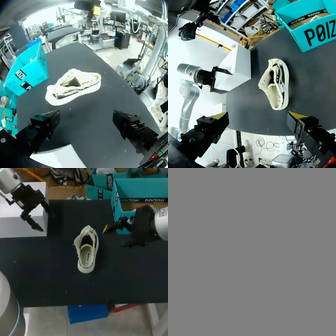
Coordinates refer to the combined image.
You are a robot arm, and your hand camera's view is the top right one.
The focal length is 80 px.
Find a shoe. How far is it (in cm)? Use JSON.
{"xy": [275, 82], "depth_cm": 31.1}
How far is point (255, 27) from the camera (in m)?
1.877
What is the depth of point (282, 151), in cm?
79.6
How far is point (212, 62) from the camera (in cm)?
157.9
